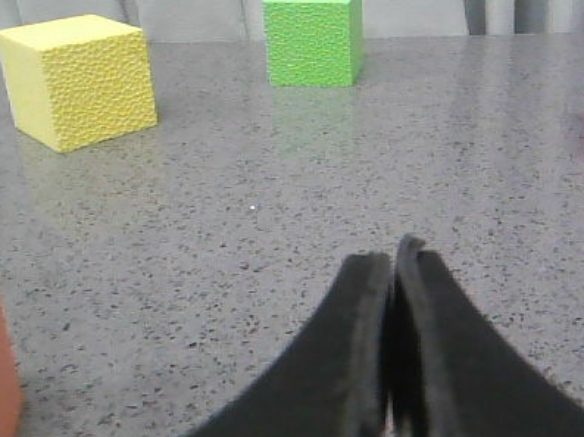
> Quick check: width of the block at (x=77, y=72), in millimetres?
82mm
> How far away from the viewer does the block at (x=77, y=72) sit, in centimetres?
39.8cm
